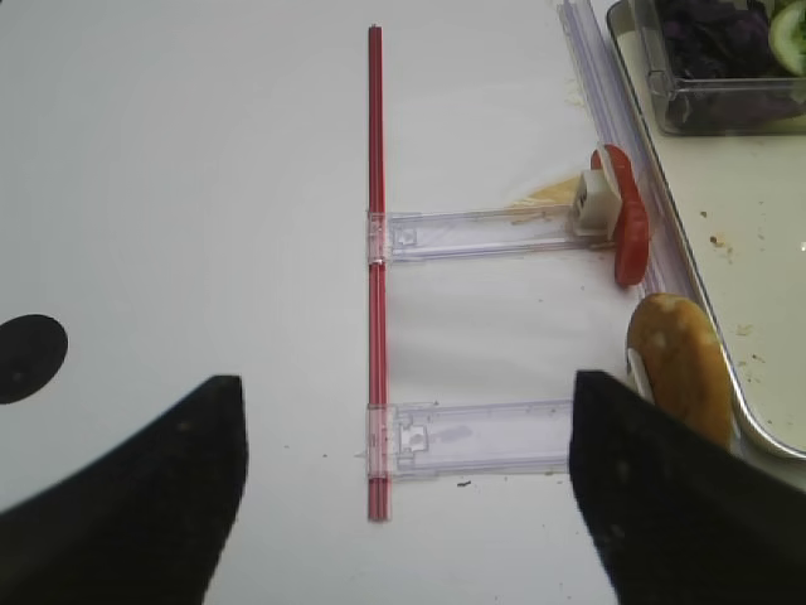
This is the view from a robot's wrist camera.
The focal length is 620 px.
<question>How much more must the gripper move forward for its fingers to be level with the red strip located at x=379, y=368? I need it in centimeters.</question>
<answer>about 21.2 centimeters</answer>
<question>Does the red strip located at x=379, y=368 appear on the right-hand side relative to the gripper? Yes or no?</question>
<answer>no</answer>
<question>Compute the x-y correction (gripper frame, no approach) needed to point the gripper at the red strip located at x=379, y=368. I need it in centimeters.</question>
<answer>left by 1.3 centimeters and down by 11.2 centimeters</answer>
